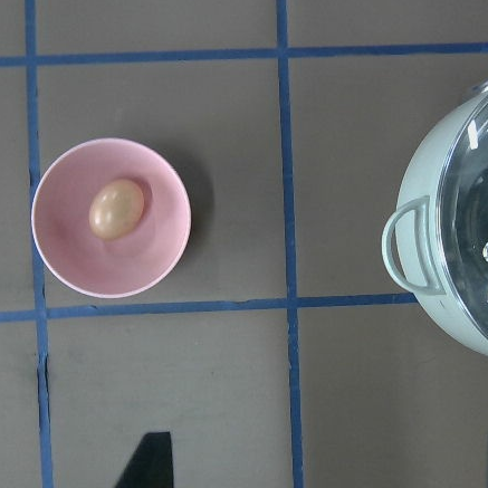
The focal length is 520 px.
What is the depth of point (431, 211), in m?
0.381
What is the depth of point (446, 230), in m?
0.370
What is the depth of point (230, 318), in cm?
50.4
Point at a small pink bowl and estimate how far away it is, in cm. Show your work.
Position in the image: (121, 267)
Edge pixels: (31, 218), (190, 218)
Span in the image = 190 - 31 = 159 px
Physical span ≈ 13.8 cm
Distance from the camera = focal length · physical span / span in the image = 520 · 13.8 / 159 = 45.1 cm
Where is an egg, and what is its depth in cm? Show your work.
Position in the image: (118, 204)
Edge pixels: (116, 180), (116, 238)
Span in the image = 238 - 180 = 58 px
Physical span ≈ 5.5 cm
Distance from the camera = focal length · physical span / span in the image = 520 · 5.5 / 58 = 49.3 cm
